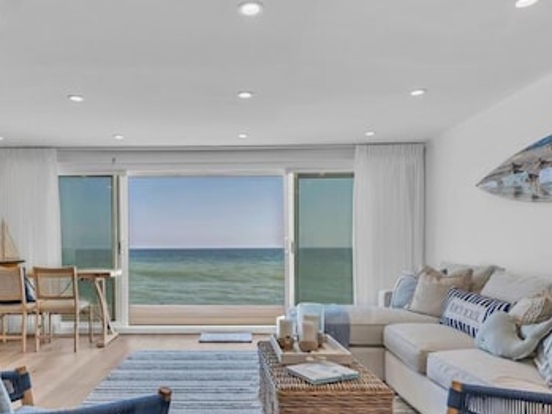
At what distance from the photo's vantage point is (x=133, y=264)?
13074 millimetres

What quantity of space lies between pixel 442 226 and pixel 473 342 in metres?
2.30

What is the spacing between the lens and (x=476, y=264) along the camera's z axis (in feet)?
14.2

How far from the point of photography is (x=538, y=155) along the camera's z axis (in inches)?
137

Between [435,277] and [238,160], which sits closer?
[435,277]

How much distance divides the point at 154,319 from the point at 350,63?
549 cm

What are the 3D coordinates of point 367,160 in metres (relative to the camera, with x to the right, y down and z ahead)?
(1.04, -0.53, 5.52)

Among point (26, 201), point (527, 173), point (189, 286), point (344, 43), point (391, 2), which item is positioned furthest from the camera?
point (189, 286)

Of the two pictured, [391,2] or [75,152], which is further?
[75,152]

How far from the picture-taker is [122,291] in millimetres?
5397

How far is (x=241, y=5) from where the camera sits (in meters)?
2.26

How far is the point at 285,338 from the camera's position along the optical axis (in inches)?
102

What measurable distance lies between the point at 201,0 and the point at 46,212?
156 inches

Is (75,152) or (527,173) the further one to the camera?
(75,152)

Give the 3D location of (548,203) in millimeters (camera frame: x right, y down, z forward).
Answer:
(1881, -10, 3417)

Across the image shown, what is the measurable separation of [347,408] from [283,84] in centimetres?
229

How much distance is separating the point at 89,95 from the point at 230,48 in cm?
141

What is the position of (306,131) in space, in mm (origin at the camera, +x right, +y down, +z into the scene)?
(290, -778, 4915)

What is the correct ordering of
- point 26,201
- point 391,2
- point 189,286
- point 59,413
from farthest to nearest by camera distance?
point 189,286 → point 26,201 → point 391,2 → point 59,413

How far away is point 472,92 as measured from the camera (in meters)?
3.78

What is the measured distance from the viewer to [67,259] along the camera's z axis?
18.1 feet

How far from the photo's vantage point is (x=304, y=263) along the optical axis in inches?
223

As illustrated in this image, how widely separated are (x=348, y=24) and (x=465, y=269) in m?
2.42
